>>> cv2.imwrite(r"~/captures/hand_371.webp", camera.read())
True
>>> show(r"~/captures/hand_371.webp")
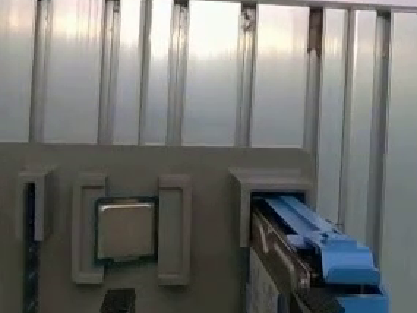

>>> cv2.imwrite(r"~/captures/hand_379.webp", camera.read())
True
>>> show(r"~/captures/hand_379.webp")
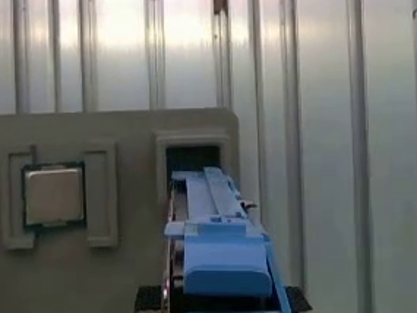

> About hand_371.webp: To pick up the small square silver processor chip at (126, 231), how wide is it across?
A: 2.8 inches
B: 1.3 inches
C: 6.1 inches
B
